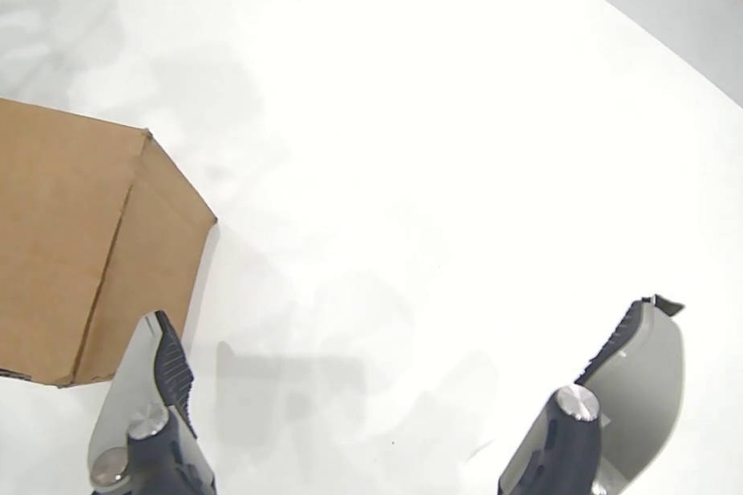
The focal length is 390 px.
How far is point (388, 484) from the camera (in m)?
0.19
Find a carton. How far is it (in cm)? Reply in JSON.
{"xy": [32, 234], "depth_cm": 11.1}
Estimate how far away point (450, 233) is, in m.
0.21
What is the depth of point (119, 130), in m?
0.12
